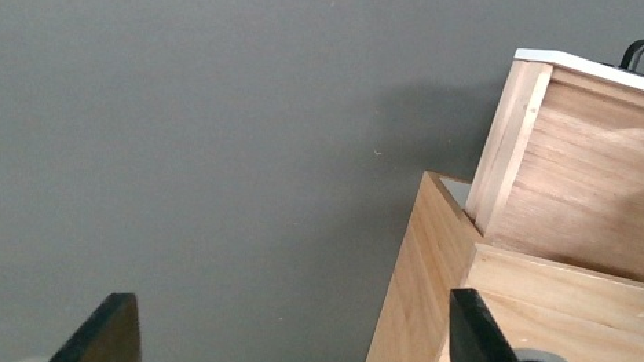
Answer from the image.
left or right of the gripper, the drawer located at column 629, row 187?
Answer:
right
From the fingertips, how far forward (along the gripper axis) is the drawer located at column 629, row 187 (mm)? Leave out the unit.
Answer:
305
